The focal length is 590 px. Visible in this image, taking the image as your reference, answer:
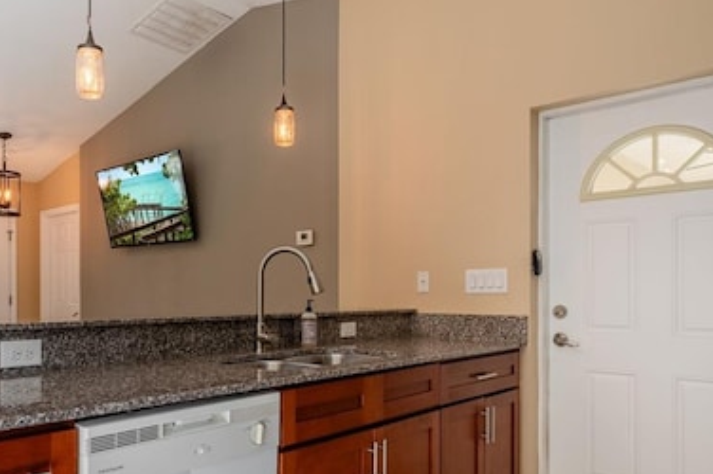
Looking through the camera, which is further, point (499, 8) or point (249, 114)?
point (249, 114)

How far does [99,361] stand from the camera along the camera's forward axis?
179 centimetres

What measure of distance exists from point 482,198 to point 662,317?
94 cm

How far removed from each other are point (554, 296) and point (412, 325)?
71 centimetres

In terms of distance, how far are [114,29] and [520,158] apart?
282 cm

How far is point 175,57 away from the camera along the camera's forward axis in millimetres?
4512

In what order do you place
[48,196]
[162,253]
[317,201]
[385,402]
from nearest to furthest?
[385,402]
[317,201]
[162,253]
[48,196]

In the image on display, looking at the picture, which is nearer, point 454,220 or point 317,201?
point 454,220

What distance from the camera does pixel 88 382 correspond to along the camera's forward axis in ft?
4.80

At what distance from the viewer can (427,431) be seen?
88.9 inches

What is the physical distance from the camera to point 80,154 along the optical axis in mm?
5536

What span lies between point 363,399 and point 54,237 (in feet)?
17.4

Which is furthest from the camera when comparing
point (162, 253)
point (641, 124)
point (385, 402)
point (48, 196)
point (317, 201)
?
point (48, 196)

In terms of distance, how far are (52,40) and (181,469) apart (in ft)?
12.0

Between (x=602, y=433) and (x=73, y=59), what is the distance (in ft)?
13.4

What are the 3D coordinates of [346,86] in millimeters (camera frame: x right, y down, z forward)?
(-86, -905, 3672)

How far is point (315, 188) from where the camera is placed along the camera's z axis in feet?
12.4

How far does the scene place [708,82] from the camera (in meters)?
2.72

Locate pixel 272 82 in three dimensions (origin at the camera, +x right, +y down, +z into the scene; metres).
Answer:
(-0.59, -1.04, 4.04)

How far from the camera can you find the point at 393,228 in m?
3.41

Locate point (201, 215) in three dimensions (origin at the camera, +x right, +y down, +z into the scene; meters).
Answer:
(-1.19, -0.17, 4.39)

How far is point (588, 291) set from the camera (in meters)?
2.96

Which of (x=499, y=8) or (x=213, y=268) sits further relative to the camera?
(x=213, y=268)
